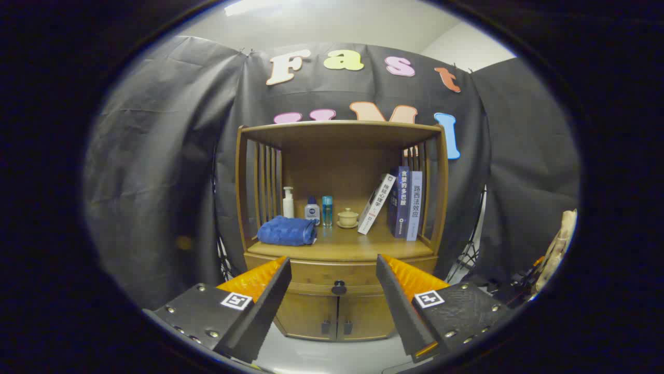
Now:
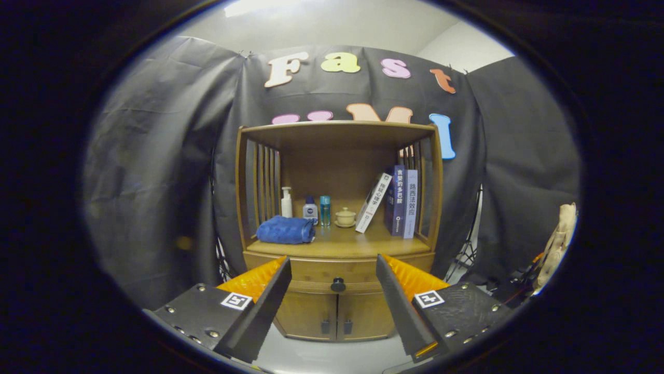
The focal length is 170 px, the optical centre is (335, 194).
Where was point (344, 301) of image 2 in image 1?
[344, 302]
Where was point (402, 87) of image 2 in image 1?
[406, 85]
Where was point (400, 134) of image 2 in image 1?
[405, 134]
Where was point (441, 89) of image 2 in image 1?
[446, 87]
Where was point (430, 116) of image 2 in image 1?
[435, 115]
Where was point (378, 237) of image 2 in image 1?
[380, 238]
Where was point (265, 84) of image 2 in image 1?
[267, 82]
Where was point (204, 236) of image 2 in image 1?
[206, 236]
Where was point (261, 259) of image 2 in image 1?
[261, 261]
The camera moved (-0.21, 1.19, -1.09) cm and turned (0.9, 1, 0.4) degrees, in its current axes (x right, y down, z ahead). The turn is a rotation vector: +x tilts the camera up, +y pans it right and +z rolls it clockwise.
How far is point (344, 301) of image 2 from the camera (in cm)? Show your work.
Same point in image 1: (344, 302)
Lens distortion: too large to triangulate
Estimated depth ≈ 40.3 cm
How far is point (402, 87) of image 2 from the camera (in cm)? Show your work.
Same point in image 1: (406, 85)
Lens distortion: too large to triangulate
Estimated depth ≈ 71.1 cm
